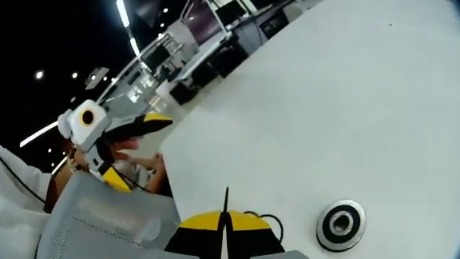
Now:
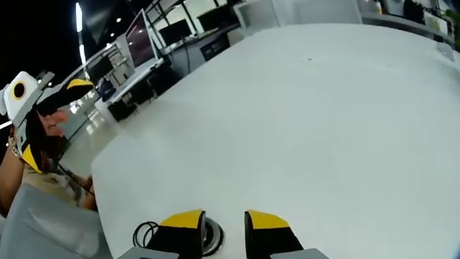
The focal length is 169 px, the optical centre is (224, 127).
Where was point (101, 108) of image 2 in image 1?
[163, 93]
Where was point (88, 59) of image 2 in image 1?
[141, 51]
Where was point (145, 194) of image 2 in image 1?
[239, 177]
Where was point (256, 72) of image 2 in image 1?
[339, 38]
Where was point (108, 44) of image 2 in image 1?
[160, 34]
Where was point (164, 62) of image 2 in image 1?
[233, 36]
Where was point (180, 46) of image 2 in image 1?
[237, 26]
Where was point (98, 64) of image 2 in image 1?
[154, 53]
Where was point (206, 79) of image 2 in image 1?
[283, 49]
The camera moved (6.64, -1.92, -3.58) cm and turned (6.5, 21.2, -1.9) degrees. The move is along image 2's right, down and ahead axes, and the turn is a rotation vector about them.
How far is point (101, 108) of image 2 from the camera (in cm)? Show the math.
Match in image 1: (163, 93)
Lens distortion: too large to triangulate
Depth ≈ 282.6 cm
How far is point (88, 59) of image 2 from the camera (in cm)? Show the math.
Match in image 1: (141, 51)
Lens distortion: too large to triangulate
Depth ≈ 363.1 cm
